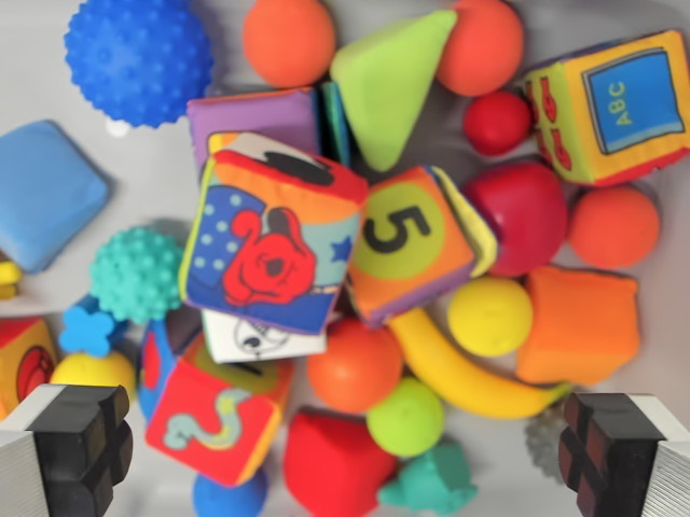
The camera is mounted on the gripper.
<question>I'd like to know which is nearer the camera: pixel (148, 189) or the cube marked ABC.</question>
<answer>cube marked ABC</answer>
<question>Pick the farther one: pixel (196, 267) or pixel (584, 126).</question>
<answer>pixel (584, 126)</answer>
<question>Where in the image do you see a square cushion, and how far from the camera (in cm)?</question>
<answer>(580, 323), 42 centimeters</answer>
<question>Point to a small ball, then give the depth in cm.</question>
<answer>(490, 316), 39 centimeters</answer>
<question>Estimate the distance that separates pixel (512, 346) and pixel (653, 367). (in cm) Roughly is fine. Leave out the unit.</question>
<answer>13</answer>
